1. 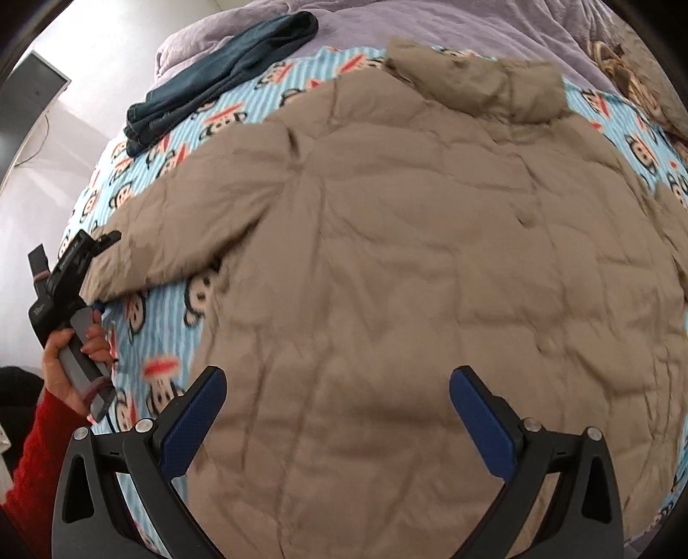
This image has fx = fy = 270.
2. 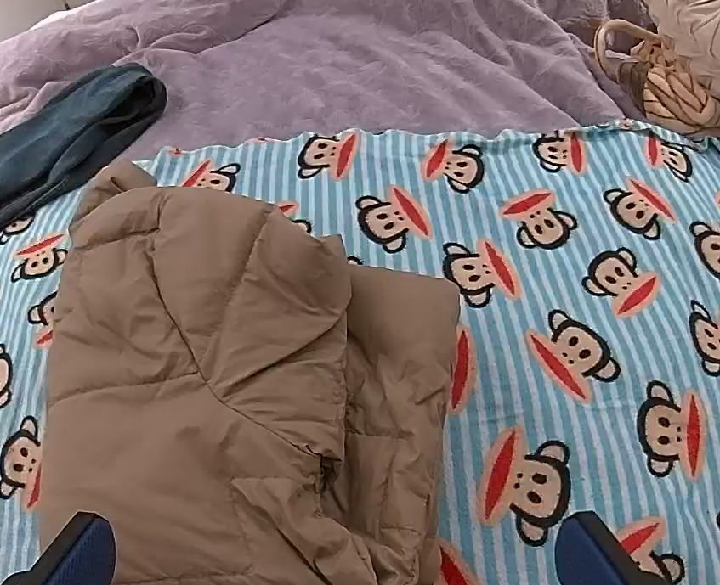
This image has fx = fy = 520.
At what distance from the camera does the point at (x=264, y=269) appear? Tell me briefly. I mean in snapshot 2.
333 mm or so.

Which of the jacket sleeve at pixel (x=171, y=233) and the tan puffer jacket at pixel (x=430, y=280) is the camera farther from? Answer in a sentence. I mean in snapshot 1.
The jacket sleeve, it's more distant.

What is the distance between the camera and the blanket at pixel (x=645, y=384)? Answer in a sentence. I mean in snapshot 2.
It's about 399 mm away.

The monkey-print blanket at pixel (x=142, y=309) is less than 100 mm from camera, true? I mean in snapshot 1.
no

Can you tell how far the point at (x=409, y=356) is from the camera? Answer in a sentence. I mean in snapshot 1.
I'd say 156 mm.

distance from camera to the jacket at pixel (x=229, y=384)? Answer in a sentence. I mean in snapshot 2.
That's 301 mm.

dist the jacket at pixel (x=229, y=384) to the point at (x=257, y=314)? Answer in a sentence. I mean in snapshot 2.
It's about 48 mm.

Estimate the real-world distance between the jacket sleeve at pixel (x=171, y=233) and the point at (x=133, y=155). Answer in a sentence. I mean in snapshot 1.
My estimate is 327 mm.

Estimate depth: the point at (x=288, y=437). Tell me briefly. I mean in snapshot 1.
165 mm or so.

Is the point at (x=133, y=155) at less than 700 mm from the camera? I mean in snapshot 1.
yes

